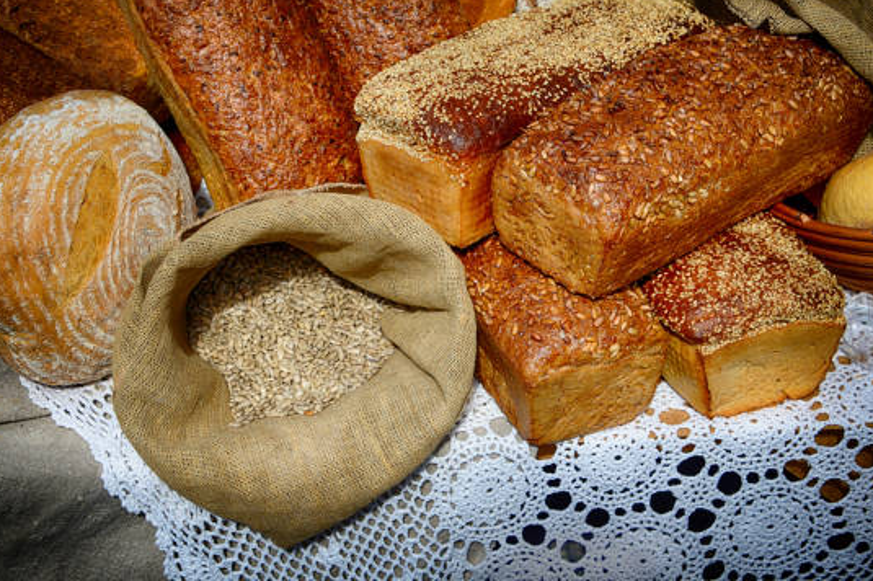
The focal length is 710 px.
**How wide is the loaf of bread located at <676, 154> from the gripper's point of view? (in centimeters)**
12.0 cm

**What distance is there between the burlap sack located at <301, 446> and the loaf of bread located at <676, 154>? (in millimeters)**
285 mm

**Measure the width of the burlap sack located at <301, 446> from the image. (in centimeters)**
21.9 cm

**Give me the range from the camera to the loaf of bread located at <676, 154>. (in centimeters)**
43.3 cm

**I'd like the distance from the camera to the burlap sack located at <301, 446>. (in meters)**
0.418 m

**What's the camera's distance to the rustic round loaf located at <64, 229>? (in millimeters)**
463 mm

